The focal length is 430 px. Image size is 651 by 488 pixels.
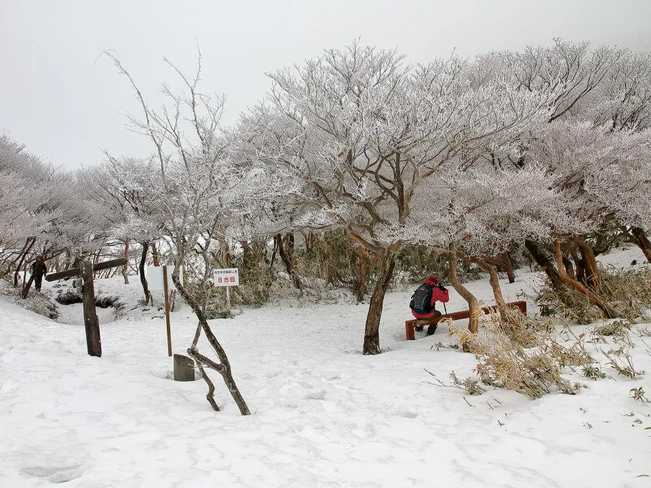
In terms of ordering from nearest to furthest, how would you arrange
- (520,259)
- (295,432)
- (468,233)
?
(295,432) → (468,233) → (520,259)

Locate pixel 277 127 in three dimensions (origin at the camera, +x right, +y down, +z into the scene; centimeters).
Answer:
(-119, -290, 1065)

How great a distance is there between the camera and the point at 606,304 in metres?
6.41

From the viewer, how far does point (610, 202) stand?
264 inches

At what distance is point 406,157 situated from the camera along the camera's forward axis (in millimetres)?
6719

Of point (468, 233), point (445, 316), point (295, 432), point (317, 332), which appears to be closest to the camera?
point (295, 432)

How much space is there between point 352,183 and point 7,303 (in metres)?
10.3

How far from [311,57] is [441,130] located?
3.14m

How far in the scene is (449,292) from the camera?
1226 centimetres

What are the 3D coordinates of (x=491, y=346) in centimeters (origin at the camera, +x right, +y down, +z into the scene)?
(166, 102, 434)

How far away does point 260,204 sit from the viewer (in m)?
11.3

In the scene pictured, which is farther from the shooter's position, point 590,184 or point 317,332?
point 317,332

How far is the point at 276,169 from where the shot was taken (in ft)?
28.4

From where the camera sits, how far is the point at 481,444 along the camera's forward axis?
128 inches

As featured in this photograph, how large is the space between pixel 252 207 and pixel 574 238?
6647 mm

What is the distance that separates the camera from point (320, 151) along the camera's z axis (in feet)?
24.6

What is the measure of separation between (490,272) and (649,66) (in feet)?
25.1

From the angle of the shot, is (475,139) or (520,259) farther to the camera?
(520,259)

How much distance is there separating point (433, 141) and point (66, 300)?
52.9ft

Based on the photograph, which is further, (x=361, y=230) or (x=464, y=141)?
(x=361, y=230)

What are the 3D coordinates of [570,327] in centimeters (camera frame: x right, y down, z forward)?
(369, 125, 657)

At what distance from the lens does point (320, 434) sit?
3.43 m

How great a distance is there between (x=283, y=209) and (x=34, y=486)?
9.43m
